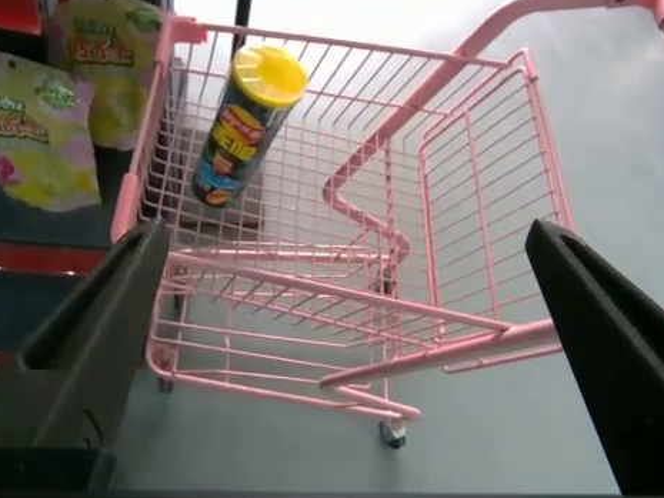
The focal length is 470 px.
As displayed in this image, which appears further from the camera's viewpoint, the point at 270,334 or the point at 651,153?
the point at 651,153

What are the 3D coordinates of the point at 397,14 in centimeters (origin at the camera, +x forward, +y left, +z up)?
(185.9, -25.3, 92.0)

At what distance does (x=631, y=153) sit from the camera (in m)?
1.936

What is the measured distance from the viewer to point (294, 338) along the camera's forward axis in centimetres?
116.2

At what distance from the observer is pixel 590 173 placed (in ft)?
5.891

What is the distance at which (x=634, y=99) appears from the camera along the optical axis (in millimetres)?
2099

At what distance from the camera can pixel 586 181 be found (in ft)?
5.799

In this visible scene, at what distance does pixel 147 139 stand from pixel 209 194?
101 millimetres

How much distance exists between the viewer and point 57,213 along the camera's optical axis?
0.608 m

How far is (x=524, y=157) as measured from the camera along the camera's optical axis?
1.652 meters

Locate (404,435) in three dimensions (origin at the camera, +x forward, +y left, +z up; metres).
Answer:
(1.096, -0.165, -0.434)

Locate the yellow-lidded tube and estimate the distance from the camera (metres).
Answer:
(243, 122), 0.442 metres

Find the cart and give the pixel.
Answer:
[427, 179]

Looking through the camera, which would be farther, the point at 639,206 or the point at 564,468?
the point at 639,206

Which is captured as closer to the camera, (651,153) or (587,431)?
(587,431)

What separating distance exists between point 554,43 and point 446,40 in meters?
0.549

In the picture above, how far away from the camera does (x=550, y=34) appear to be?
2.096 meters

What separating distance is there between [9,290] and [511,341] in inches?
36.83

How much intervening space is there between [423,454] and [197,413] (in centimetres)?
55.9
